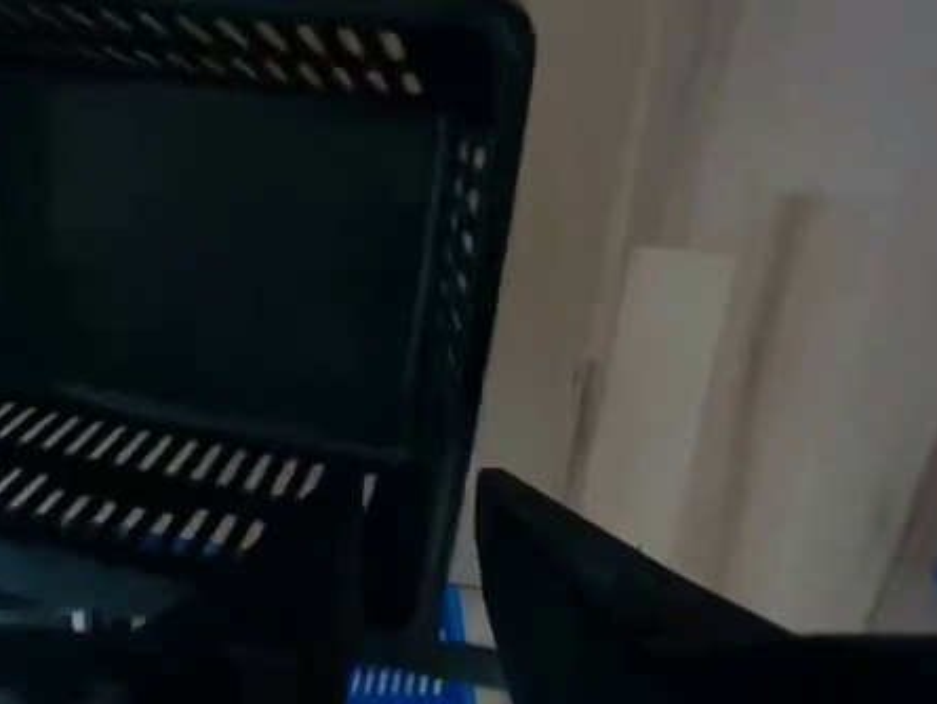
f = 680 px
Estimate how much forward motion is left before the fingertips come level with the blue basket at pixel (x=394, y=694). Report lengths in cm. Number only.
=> 15.3
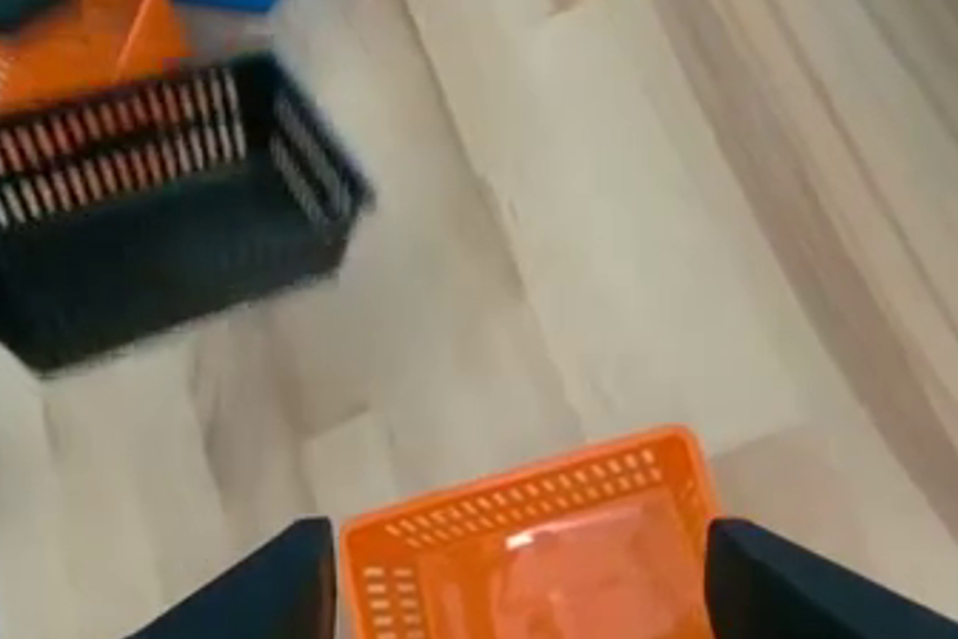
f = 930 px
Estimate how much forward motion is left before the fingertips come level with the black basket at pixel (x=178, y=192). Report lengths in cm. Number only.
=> 26.8
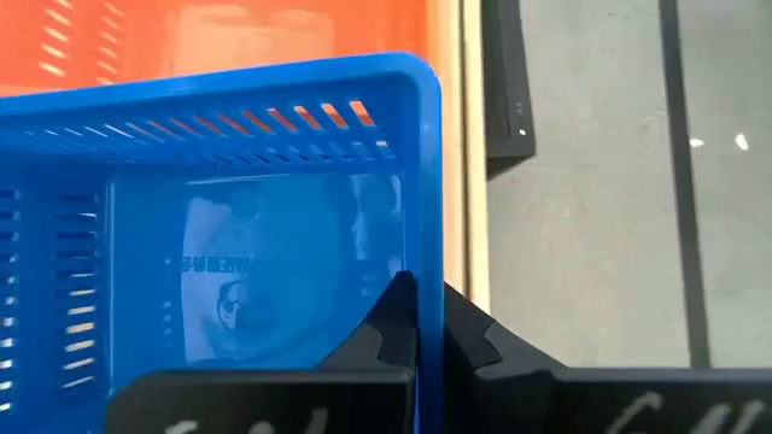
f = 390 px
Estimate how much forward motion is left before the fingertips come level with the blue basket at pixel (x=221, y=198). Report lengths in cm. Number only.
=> 6.7
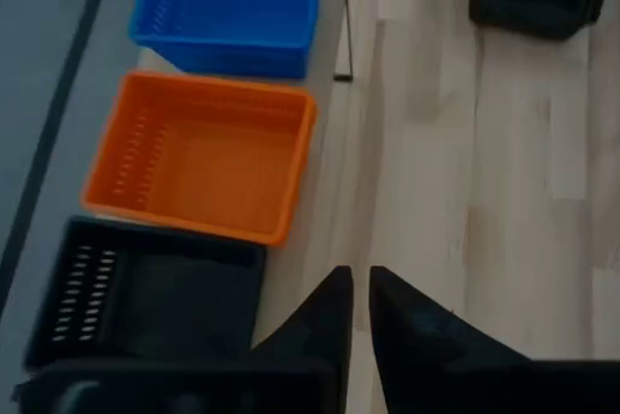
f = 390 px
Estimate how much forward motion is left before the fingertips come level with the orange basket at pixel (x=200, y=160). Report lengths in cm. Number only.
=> 23.4
